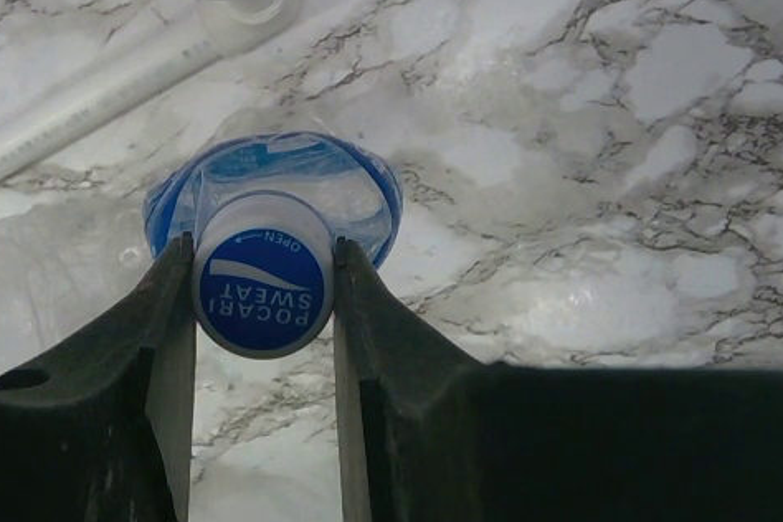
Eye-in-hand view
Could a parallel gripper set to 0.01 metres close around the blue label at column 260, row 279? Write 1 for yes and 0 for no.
0
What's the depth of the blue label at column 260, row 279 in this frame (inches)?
It's 5.1 inches away.
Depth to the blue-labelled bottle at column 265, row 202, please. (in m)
Around 0.141 metres.
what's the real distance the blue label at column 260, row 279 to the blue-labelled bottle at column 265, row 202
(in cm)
They're about 1.9 centimetres apart.
